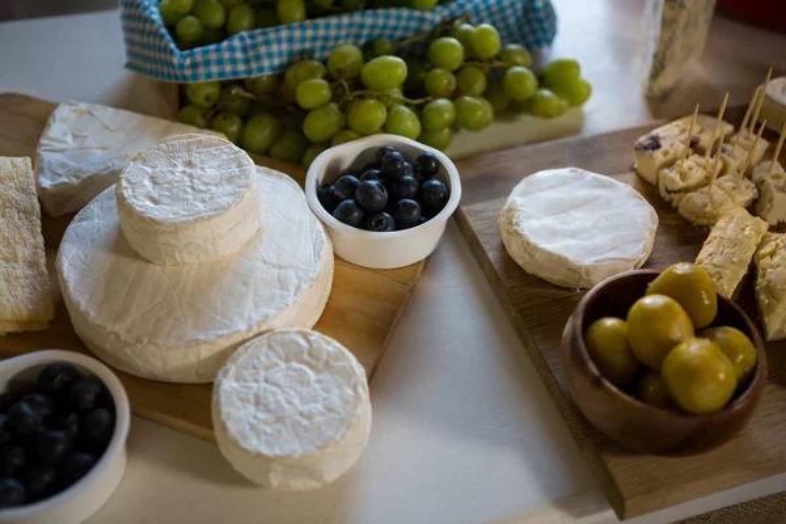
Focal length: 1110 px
<question>From this vantage point, how far off is the wooden bowl of green olives at [664, 360]? No need to be exact. Spell it out.</question>
<answer>Fifty-eight centimetres</answer>
<question>Find the distance between the bunch of green grapes at [384, 93] and the camera. No need to be exact. Spell it out.</question>
<answer>Seventy-seven centimetres</answer>
<question>Of the small round cheese round at [291, 410] and point [313, 49], which lies nearer to the camera?</question>
<answer>The small round cheese round at [291, 410]</answer>
<question>Quick one: depth of the white cheese block at [194, 294]? No need to be exact. Spell it out.</question>
<answer>Sixty-four centimetres</answer>
<question>Estimate how far from the lens point [34, 325] is. No need to be exact. Spell it out.</question>
<answer>Sixty-six centimetres</answer>
<question>point [443, 440] further than 100 centimetres from cam</question>
<answer>No</answer>
<question>Give me the depth of point [5, 237]. No need to be exact. Spell it out.</question>
<answer>Sixty-eight centimetres</answer>
<question>How far is it from the bunch of green grapes at [384, 93] over to the white cheese block at [194, 294]? No need to be exact. Spell it out.</question>
<answer>Twenty-two centimetres</answer>
